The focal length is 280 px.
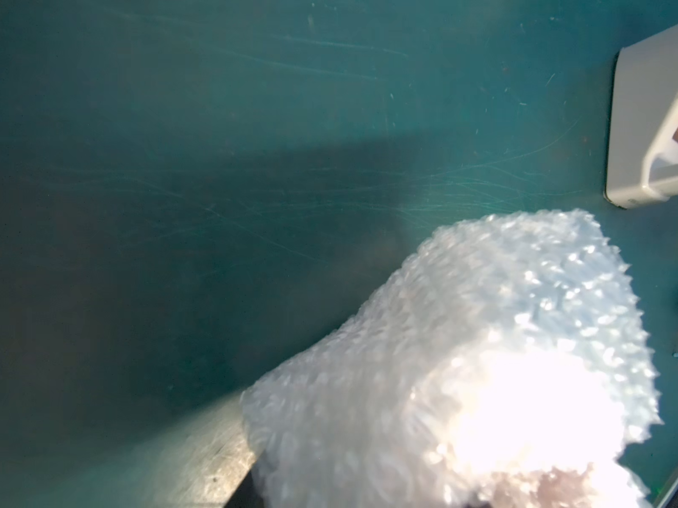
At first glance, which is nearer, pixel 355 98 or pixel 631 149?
pixel 355 98

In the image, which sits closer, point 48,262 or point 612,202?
point 48,262

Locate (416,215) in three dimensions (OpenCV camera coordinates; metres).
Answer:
(0.041, -0.018, 0.146)

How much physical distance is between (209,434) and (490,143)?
0.197 metres

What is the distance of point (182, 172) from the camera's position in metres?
0.110

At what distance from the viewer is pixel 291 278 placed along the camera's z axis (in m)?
0.125

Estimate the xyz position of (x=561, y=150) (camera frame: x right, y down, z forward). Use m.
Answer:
(0.155, -0.067, 0.189)

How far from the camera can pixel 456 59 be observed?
0.153m

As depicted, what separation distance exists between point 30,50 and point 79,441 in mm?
119

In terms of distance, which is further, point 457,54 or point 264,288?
point 457,54

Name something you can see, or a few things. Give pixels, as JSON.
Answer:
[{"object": "bubble wrap", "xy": [482, 352]}]

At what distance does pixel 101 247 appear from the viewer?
10.2 centimetres

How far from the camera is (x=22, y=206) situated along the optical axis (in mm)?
95

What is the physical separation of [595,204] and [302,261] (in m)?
0.232

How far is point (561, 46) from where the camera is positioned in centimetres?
18.4

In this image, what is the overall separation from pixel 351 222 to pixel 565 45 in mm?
197

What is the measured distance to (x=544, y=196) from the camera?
7.23 inches

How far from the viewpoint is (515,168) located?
17.2 centimetres
